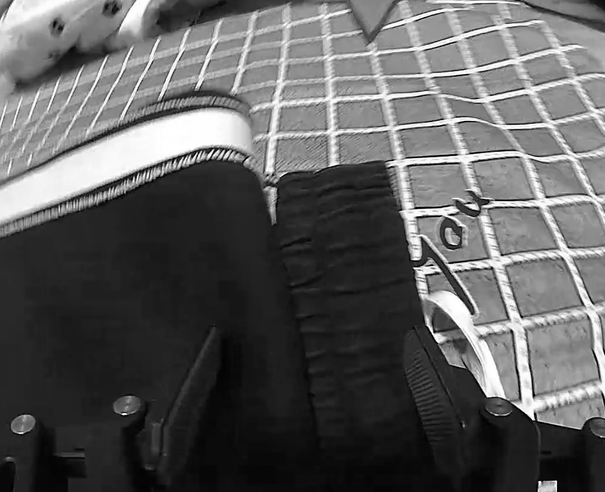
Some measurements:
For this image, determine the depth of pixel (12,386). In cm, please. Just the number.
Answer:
12.0
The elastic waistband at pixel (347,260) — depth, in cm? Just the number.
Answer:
12.5
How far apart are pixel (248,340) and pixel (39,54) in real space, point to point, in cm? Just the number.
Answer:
63.2
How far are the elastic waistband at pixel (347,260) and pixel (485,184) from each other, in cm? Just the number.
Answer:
13.1
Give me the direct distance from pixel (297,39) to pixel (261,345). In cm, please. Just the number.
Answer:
33.5
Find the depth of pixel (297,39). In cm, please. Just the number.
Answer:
34.3
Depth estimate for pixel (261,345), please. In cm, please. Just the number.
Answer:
11.2
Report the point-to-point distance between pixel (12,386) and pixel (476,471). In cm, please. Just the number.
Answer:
17.4
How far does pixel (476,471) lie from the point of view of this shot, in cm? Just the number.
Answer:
5.6
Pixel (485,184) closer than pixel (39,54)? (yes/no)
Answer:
Yes.
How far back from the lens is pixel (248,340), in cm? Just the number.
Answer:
11.3
